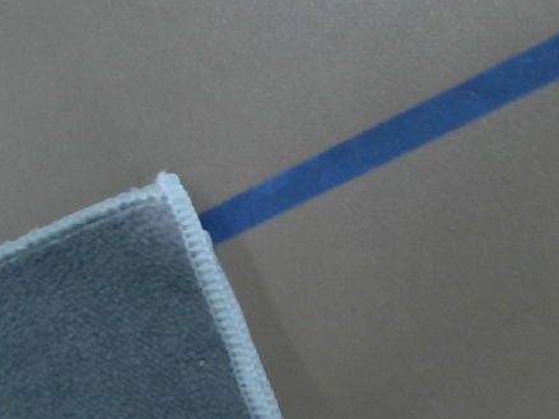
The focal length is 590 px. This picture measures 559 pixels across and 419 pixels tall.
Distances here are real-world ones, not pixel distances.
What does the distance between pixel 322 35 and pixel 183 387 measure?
4.12 inches

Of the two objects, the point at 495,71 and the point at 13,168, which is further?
the point at 13,168

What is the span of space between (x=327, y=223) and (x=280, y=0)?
6.2 cm

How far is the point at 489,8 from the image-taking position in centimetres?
15.4

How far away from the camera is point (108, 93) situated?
0.17 meters

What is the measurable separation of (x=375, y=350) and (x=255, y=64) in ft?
0.28

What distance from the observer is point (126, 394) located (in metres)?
0.17

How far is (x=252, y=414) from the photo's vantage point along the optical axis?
0.16m

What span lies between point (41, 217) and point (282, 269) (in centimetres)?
7.5

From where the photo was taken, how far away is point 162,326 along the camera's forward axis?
0.16 m

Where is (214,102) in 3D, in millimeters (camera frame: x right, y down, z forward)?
(-18, -30, 166)

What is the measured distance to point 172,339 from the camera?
163 mm

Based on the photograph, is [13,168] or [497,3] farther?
[13,168]

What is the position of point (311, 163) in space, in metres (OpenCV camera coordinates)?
(0.009, -0.012, 0.161)

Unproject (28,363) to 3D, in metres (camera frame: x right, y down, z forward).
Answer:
(-0.075, 0.046, 0.170)

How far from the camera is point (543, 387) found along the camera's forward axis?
0.15 meters

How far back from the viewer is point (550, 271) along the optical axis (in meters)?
0.15

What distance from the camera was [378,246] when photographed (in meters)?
0.16

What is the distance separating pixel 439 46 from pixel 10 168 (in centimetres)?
12.9

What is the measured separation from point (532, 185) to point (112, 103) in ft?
0.38

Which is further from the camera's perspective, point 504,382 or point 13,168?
point 13,168
